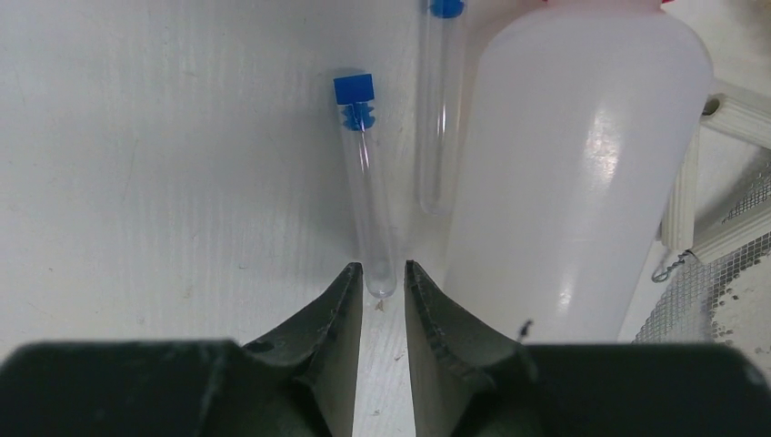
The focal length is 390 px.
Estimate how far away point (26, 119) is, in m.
0.129
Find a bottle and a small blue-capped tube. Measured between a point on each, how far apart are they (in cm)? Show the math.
Bottle: pixel (595, 70), depth ≈ 9.2 cm
Small blue-capped tube: pixel (355, 90), depth ≈ 12.8 cm
Offset across the image ≈ 6.0 cm
Depth offset = 12.8 − 9.2 = 3.6 cm
Distance = √(offset across the image² + depth offset²) = √(6.0² + 3.6²) = 7.0 cm
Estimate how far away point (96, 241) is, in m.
0.147
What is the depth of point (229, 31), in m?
0.124
